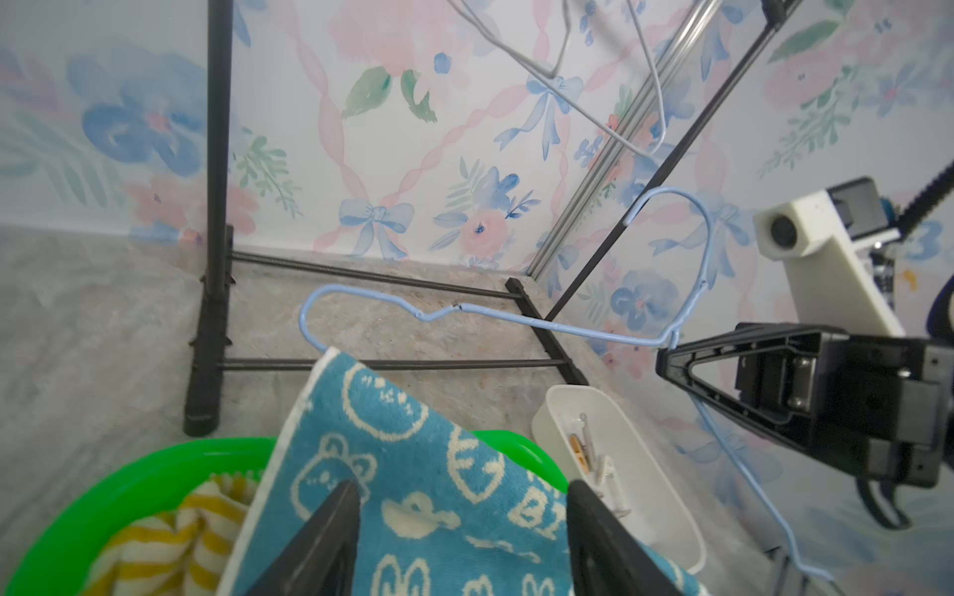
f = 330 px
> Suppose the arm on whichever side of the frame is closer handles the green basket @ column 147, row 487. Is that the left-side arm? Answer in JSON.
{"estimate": "yes"}
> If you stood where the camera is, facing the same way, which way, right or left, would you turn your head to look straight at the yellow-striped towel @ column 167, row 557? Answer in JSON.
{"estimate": "left"}
